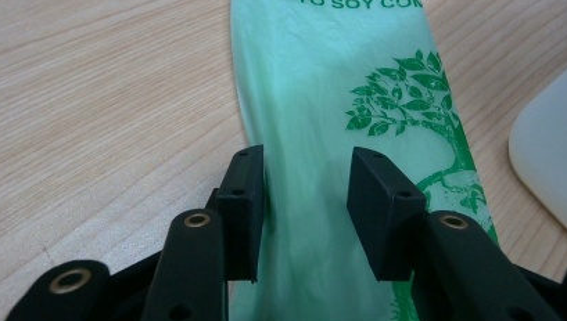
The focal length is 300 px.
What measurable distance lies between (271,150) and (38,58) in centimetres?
11.6

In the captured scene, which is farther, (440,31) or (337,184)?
(440,31)

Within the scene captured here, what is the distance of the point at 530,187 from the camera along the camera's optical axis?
116 millimetres

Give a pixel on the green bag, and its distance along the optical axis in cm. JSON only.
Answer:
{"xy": [333, 101], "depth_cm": 13.3}

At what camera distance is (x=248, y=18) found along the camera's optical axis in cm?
15.3

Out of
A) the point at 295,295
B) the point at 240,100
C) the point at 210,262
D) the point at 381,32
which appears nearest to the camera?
the point at 210,262

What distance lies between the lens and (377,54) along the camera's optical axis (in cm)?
14.6

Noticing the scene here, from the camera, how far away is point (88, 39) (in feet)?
0.464

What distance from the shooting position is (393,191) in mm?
73

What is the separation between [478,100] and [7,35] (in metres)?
0.222

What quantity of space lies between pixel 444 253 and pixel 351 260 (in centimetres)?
4.6

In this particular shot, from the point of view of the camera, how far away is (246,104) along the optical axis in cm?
12.9

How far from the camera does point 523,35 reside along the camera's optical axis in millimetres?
158

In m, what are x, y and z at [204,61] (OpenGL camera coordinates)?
(-0.037, 0.046, -0.139)

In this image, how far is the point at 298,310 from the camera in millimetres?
94

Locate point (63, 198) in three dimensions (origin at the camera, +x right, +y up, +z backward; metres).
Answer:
(-0.080, -0.014, -0.106)

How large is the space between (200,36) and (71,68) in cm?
6.0

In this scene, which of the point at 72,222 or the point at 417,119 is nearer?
the point at 72,222
